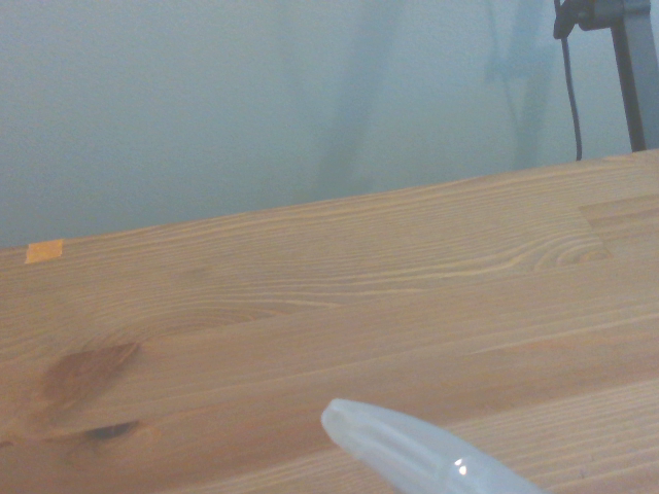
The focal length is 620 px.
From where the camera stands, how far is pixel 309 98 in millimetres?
709

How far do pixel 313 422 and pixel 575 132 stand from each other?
656 millimetres

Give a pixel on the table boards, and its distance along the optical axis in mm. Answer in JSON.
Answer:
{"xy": [310, 289], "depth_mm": 362}

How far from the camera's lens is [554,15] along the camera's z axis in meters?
0.710

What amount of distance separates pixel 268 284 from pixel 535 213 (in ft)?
0.589

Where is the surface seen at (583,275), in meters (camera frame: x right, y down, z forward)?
(0.152, 0.012, 0.371)

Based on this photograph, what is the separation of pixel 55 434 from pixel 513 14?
0.633 m

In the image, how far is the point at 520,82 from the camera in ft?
2.495

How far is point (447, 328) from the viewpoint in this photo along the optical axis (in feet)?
1.131

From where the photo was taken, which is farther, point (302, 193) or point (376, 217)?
point (302, 193)

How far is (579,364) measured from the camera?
33.1cm

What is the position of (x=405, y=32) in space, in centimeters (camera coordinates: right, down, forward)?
(8.6, -24.3, 68.6)

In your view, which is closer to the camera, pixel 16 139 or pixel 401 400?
pixel 401 400

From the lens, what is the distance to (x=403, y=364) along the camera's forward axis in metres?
0.329

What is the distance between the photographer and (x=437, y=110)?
75.8cm

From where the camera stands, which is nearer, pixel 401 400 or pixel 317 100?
pixel 401 400

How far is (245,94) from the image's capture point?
0.688 meters

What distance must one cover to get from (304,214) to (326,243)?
0.029m

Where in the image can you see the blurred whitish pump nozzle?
[412, 449]
